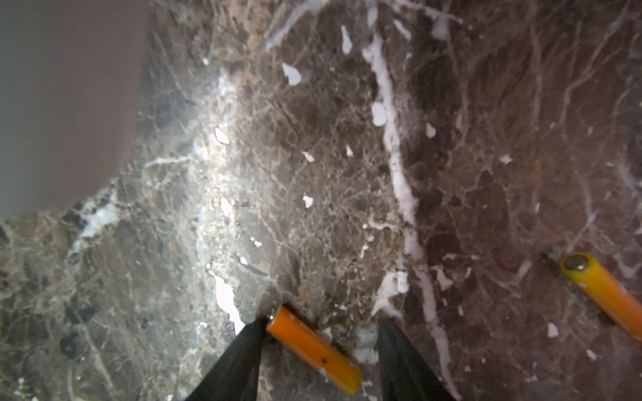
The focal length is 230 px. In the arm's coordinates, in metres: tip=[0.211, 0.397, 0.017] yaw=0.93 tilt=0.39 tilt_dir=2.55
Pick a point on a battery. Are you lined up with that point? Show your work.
Battery: at (313, 348)
Where the gripper would land: (315, 336)
Offset right in the picture ≈ -0.001 m
Offset up in the picture ≈ -0.002 m
Picture right, in the arm's axes = (cos(yaw), sin(yaw)) = (cos(0.93), sin(0.93)) = (0.598, 0.802)
Picture up, in the arm's axes = (-sin(yaw), cos(yaw)) = (-0.802, 0.598)
Move = offset right * picture right + offset up * picture up = -0.001 * (0.598, 0.802) + (-0.002) * (-0.802, 0.598) = (0.001, -0.002) m
Target = tip + move = (0.211, 0.397) + (0.001, -0.002) = (0.212, 0.395) m
Length of the move = sqrt(0.001^2 + (-0.002)^2) = 0.002 m
Lined up (within 0.02 m)? 0.002 < 0.02, so yes
